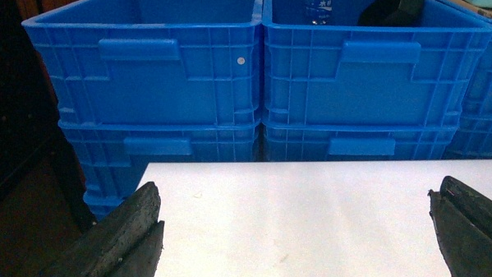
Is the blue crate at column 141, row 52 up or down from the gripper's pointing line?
down
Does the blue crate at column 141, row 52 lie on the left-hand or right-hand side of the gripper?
left
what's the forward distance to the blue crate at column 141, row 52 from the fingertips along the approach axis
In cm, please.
33.6
